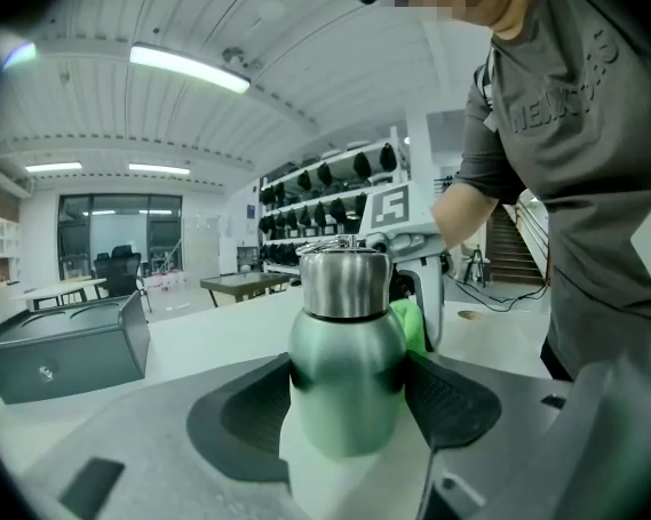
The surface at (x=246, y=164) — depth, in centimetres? 357 centimetres
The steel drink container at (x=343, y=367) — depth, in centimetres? 8 centimetres
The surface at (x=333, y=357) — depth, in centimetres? 8 centimetres
